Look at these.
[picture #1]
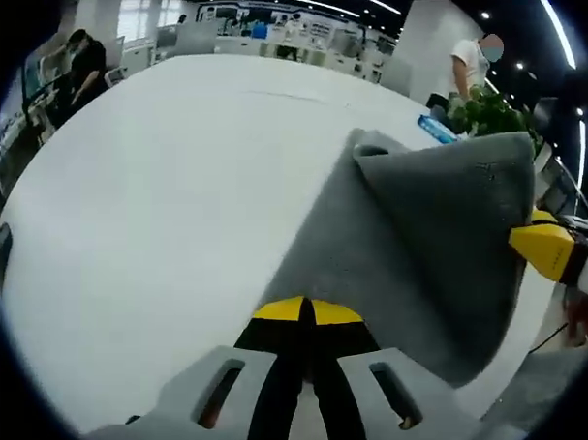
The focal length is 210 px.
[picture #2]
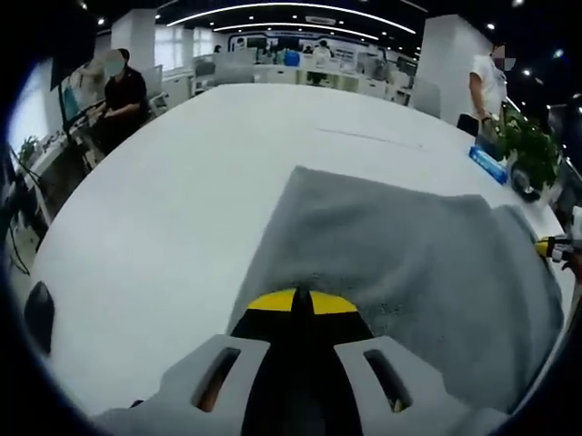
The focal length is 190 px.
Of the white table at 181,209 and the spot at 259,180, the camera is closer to the white table at 181,209.
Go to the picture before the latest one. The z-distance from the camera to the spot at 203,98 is 29 cm.
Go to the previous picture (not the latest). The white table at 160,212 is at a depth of 14 cm.
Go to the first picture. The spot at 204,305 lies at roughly 11 cm from the camera.
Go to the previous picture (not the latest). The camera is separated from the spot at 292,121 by 29 cm.
